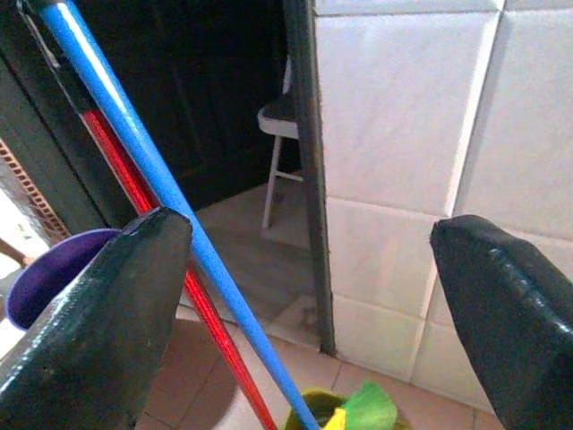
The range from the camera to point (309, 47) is 0.42 m.
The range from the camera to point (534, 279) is 0.06 m.
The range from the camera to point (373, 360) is 0.82 m.
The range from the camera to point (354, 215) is 0.56 m.
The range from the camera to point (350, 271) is 0.66 m.
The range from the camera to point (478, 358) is 0.08 m.
